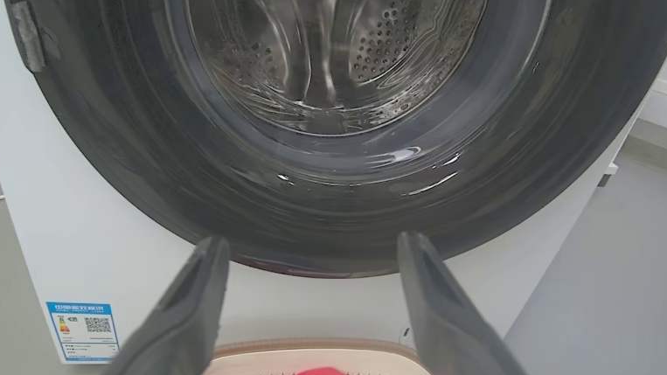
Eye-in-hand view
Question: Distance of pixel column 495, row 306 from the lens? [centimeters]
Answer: 57.6 cm

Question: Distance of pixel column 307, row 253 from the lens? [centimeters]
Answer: 42.5 cm

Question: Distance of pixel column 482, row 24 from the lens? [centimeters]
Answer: 40.6 cm

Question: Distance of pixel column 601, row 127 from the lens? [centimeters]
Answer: 37.9 cm

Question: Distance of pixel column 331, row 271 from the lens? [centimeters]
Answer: 43.6 cm

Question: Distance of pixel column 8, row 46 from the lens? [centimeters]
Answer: 31.9 cm

